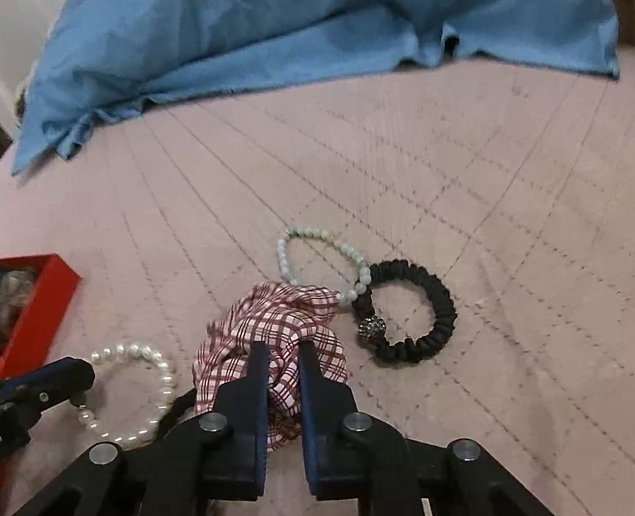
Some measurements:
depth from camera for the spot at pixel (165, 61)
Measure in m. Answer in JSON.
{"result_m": 0.406}

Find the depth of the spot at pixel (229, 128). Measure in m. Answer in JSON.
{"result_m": 0.334}

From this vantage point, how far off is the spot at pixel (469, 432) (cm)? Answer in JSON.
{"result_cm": 13.4}

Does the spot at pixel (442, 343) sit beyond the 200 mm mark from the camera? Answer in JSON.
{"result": false}

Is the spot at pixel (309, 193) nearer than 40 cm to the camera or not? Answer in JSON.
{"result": true}

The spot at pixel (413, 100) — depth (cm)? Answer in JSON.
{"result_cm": 28.8}

